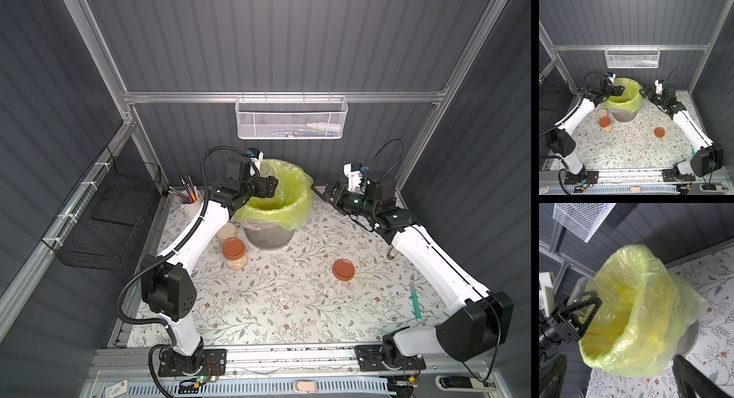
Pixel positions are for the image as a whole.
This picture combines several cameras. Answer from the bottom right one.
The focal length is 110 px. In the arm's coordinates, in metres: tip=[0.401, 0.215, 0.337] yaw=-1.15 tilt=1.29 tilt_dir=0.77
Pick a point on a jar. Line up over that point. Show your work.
Jar: pixel (609, 309)
Spot straight below the gripper: (723, 381)
Offset right in the picture ≈ -0.105 m
Offset up in the picture ≈ 0.124 m
Picture right, in the arm's axes = (cos(yaw), sin(yaw)) = (cos(-1.15), sin(-1.15)) = (0.408, -0.913)
Picture up, in the arm's axes = (-sin(yaw), cos(yaw)) = (0.913, 0.408)
Move = offset right * picture right + offset up * picture up = -0.105 * (0.408, -0.913) + 0.124 * (0.913, 0.408) = (0.070, 0.146) m
New position = tip + move = (0.401, 0.215) + (0.070, 0.146) = (0.471, 0.361) m
Distance to move = sqrt(0.070^2 + 0.146^2) = 0.162 m
Already lined up (within 0.02 m)? 0.162 >= 0.02, so no
